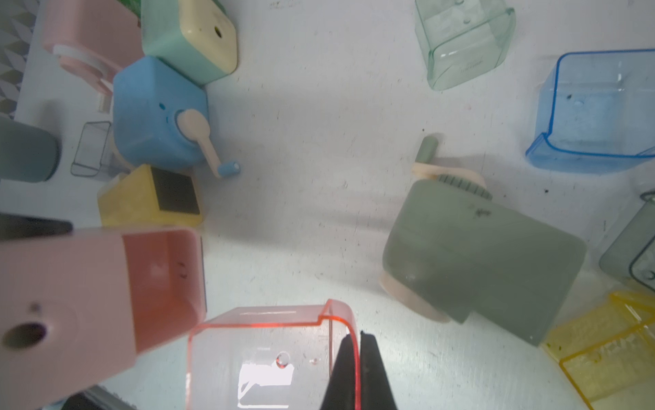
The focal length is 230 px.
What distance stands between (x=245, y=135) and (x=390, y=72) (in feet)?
0.486

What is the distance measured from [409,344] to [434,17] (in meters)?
0.223

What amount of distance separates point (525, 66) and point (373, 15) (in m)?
0.130

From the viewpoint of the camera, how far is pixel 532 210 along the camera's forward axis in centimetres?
14.7

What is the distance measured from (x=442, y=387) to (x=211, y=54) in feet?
1.072

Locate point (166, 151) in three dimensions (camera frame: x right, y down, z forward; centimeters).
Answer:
(-14.4, -4.4, 21.6)

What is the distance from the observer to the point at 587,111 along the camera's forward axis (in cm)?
14.3

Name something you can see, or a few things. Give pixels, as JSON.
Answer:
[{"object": "tray", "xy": [258, 341]}]

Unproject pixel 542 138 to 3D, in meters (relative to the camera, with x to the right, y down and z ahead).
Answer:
(0.130, -0.037, 0.133)

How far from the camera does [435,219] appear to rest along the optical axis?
0.119 m

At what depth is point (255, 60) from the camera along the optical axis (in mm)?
251

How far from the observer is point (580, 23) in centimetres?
15.3

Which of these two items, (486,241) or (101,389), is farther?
(101,389)

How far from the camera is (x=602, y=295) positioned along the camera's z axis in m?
0.129

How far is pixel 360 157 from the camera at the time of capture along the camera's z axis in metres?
0.194

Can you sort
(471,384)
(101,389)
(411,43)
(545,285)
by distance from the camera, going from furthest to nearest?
(101,389) → (411,43) → (471,384) → (545,285)

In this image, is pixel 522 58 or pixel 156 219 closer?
pixel 522 58

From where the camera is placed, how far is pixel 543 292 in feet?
0.330
